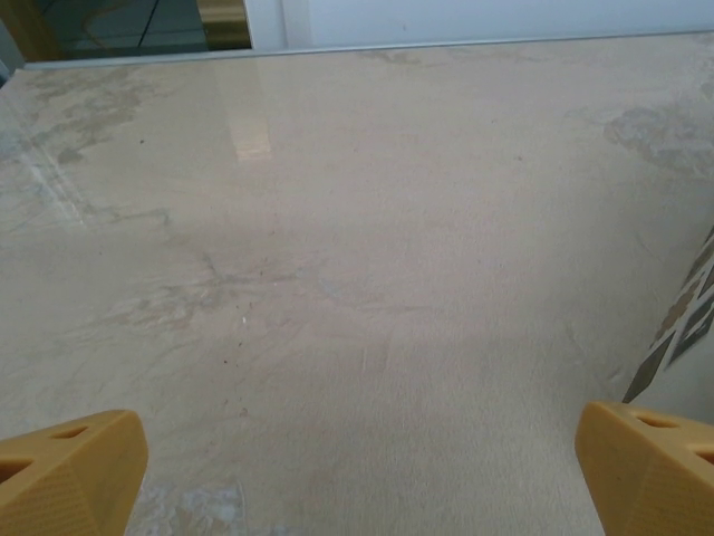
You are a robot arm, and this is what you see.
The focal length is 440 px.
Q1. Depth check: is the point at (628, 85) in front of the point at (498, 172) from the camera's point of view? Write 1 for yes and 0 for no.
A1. 0

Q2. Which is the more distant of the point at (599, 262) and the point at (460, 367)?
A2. point at (599, 262)

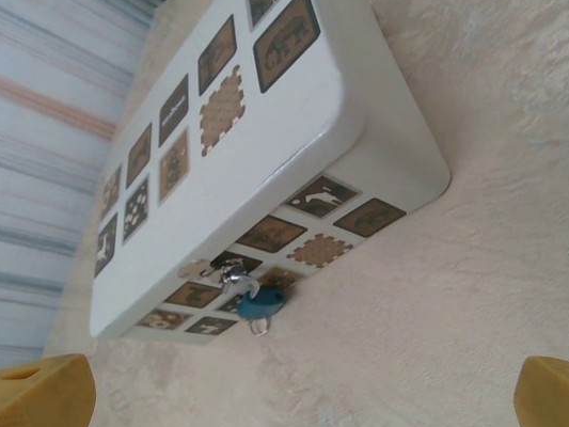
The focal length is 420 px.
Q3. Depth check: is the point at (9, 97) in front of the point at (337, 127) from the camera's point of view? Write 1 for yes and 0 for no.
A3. 0

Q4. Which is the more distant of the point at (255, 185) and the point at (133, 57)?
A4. point at (133, 57)

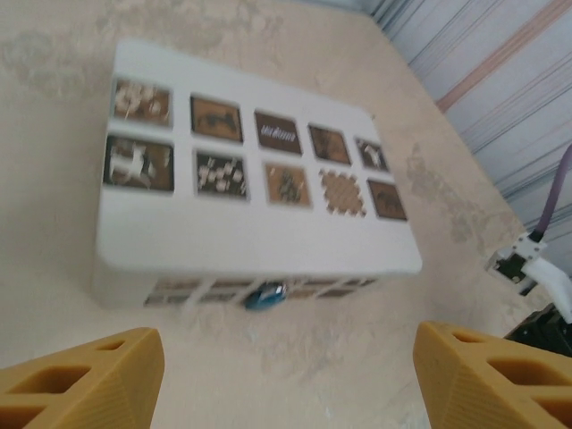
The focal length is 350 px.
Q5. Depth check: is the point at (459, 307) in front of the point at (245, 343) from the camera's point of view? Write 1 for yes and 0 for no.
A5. 0

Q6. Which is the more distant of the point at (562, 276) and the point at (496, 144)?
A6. point at (496, 144)

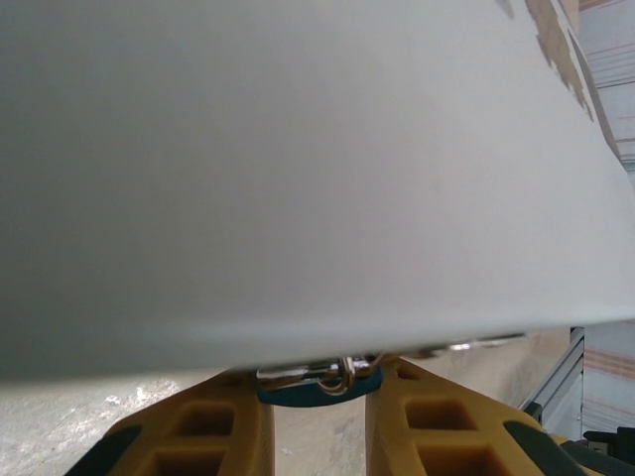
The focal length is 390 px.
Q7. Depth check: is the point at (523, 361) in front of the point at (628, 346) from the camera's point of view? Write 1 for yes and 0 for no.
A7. 1

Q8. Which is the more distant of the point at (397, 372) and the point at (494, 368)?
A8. point at (494, 368)

